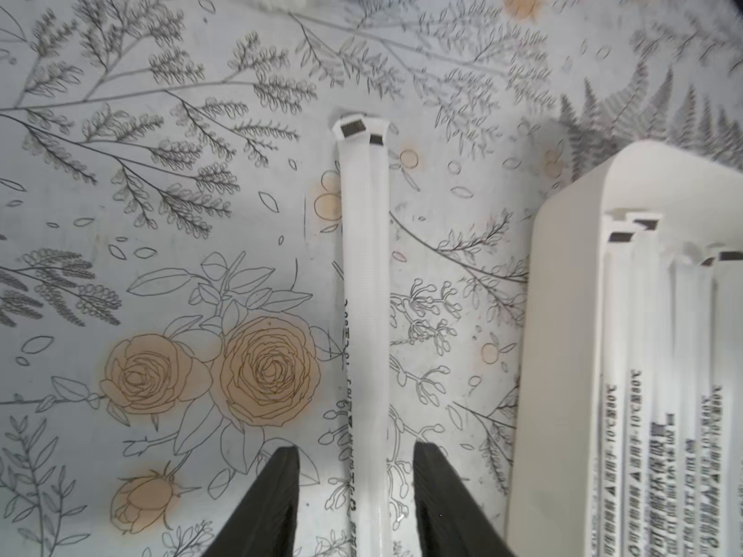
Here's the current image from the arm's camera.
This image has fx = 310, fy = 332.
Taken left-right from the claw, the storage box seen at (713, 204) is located 17.3 centimetres to the right.
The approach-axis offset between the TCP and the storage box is 8.7 centimetres.
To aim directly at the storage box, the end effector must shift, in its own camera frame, up.
